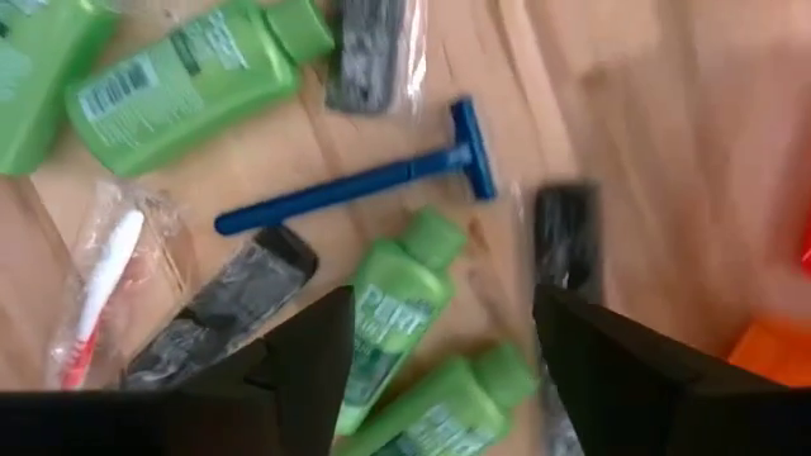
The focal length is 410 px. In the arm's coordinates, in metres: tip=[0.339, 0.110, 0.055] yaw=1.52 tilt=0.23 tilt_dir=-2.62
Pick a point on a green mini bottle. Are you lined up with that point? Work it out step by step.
Green mini bottle: at (449, 418)
Where the gripper would land: (456, 261)
Error right in the image ≈ -0.001 m
Error up in the image ≈ -0.055 m
Image right, in the arm's axes = (cos(yaw), sin(yaw)) = (cos(1.52), sin(1.52)) = (0.051, 0.999)
Image up, in the arm's axes = (-sin(yaw), cos(yaw)) = (-0.999, 0.051)
Move = error right · image right + error up · image up = -0.001 · (0.051, 0.999) + (-0.055) · (-0.999, 0.051) = (0.055, -0.004) m
Target = tip + move = (0.339, 0.110) + (0.055, -0.004) = (0.394, 0.106) m
Distance to move = √(0.055² + (-0.004)²) = 0.055 m
Lined up (within 0.02 m)? 0.055 ≥ 0.02, so no
